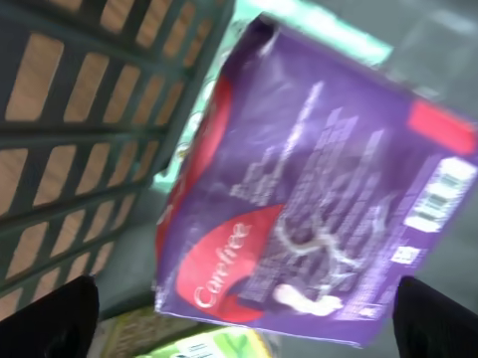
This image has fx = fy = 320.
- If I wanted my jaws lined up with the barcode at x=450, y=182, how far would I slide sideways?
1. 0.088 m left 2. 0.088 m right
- 2
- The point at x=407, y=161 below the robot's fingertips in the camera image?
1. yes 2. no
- 2
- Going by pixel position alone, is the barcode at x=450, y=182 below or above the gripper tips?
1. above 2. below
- 1
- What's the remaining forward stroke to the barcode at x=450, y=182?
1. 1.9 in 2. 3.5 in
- 1
